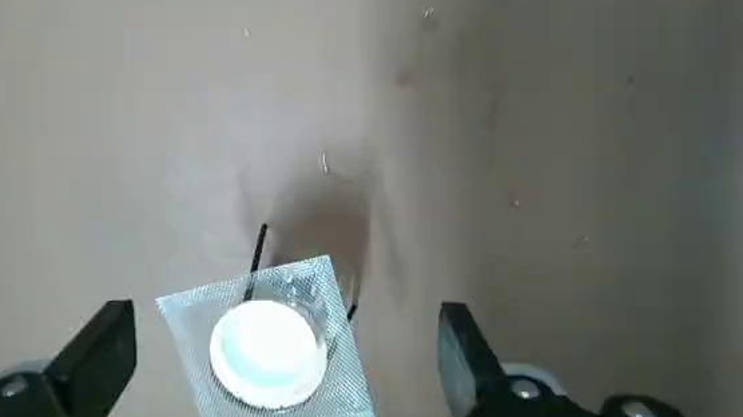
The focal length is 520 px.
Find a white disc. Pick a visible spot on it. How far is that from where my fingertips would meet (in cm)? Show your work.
Where the fingertips would meet: at (290, 310), depth ≈ 15.6 cm
White disc: at (269, 358), depth ≈ 35.4 cm
Forward = object depth − fingertip depth = 35.4 − 15.6 = 19.8 cm
Right of the fingertips ≈ -2.5 cm
Down from the fingertips ≈ 9.8 cm
Distance = √(forward² + right² + down²) = √(19.8² + (-2.5)² + 9.8²) = 22.2 cm
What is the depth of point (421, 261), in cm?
48.1
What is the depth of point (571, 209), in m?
0.462
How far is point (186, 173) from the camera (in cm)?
48.8
